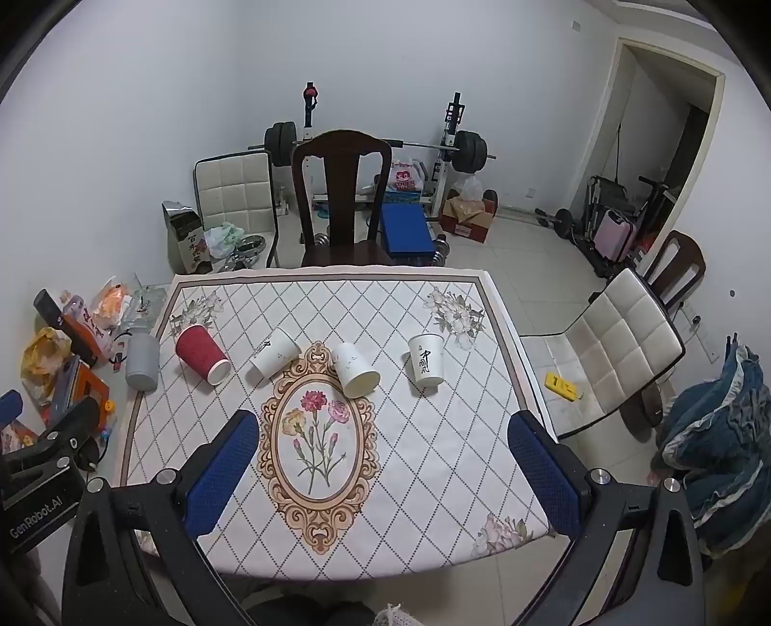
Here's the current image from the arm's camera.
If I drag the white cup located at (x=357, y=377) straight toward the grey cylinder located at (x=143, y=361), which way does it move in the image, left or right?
left
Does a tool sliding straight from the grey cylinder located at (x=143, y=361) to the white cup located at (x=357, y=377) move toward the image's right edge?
yes
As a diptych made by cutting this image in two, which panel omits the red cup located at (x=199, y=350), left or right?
right
